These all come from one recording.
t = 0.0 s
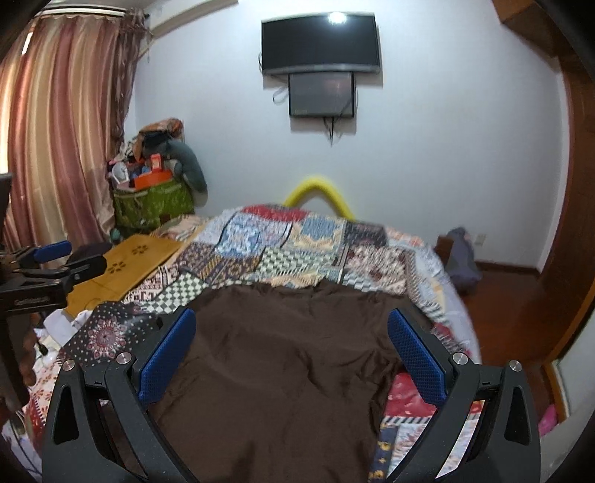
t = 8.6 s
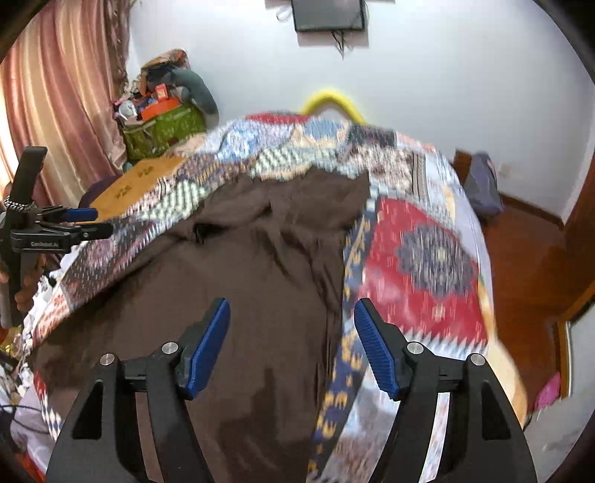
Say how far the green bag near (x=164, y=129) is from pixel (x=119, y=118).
585 mm
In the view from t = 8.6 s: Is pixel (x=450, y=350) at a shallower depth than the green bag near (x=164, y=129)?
yes
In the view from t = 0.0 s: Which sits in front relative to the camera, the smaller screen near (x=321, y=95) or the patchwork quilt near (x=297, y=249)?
the patchwork quilt
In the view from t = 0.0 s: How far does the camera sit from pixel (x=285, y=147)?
1423 mm
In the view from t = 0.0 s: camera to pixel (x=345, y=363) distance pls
272 mm
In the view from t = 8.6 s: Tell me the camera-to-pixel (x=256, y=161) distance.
575 mm
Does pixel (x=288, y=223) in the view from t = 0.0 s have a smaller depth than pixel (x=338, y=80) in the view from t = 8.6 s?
yes
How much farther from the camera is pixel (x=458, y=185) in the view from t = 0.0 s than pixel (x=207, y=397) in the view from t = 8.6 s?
1046 mm
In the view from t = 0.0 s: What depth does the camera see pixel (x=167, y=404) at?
201 mm
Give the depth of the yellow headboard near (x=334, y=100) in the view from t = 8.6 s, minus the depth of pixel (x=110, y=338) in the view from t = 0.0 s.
867 mm
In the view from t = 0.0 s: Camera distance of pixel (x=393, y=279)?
532 mm
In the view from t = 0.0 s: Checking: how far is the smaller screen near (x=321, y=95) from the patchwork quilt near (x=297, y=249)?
1021 mm
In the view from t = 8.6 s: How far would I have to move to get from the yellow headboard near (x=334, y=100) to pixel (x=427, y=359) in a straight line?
1485 mm
